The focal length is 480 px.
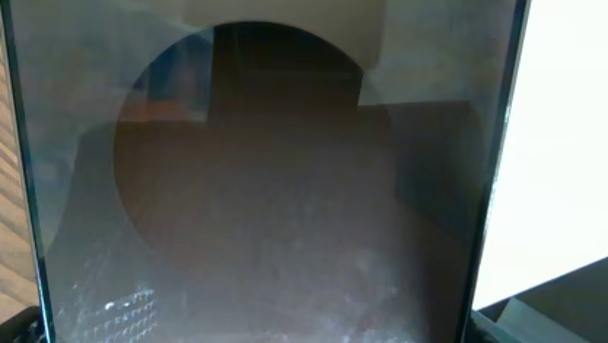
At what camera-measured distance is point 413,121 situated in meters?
0.078

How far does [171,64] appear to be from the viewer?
0.071m

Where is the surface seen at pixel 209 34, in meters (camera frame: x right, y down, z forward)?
(-0.014, -0.021, 0.070)

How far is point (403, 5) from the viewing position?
7.2 centimetres

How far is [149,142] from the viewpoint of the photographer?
75mm

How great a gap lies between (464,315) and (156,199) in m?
0.060

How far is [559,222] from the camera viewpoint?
505 mm

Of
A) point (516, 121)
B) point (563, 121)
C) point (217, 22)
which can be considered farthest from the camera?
point (516, 121)

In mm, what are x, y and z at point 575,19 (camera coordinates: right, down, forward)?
(164, -93, 306)

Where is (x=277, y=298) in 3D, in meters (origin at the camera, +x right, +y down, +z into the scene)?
(-0.005, 0.023, 0.086)

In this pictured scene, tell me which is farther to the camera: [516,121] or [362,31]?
[516,121]

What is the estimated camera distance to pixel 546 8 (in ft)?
1.018

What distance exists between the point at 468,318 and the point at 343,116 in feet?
0.155

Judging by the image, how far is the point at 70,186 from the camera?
75 millimetres

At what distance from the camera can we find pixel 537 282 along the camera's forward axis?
0.653 metres

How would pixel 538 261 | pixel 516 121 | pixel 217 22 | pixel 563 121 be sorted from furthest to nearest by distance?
pixel 538 261 > pixel 516 121 > pixel 563 121 > pixel 217 22

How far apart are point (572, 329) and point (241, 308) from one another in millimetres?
1026

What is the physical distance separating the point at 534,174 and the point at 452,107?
0.427 metres

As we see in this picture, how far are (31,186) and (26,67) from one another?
0.020 m

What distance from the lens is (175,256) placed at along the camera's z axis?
8.2 centimetres

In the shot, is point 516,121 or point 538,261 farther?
point 538,261

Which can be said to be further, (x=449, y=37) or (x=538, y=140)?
(x=538, y=140)

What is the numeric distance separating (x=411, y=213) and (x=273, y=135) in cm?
2.7
